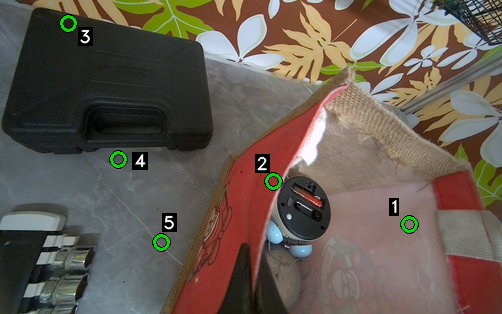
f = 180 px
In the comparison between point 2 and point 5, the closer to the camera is point 2.
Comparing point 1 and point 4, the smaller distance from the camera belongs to point 1.
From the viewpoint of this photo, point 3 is 24.9 centimeters away.
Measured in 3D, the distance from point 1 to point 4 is 39.5 centimeters.
